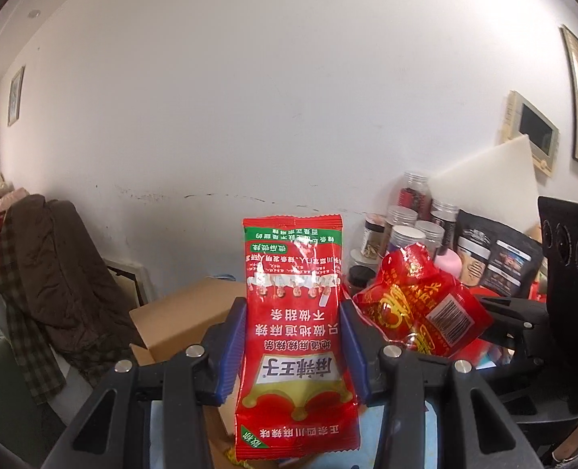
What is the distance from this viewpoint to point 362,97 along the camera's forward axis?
460 mm

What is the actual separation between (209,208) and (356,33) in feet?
1.877

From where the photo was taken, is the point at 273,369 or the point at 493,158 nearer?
the point at 273,369

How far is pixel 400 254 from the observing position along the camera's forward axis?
15.1cm

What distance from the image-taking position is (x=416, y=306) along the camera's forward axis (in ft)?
0.444

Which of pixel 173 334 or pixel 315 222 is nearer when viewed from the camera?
pixel 315 222

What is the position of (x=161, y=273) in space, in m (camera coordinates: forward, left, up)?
(0.757, 0.437, -0.130)

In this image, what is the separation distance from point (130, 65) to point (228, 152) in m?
0.471

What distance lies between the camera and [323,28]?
410 millimetres

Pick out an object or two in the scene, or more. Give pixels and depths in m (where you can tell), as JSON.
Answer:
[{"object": "black pouch", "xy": [493, 257], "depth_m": 0.378}, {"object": "open cardboard box", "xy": [183, 322], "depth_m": 0.331}, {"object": "seat", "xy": [6, 303]}, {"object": "puffy packet", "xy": [417, 310], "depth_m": 0.135}]

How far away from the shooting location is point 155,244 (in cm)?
71.7

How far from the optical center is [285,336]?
0.105 meters

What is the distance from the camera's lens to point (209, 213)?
0.636 meters

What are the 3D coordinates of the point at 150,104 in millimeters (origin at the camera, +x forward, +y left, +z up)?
(546, 389, 368)

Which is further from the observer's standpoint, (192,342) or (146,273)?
(146,273)

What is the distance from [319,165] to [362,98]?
18.3 cm

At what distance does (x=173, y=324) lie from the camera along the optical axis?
0.328 meters

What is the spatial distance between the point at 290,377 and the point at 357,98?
534mm
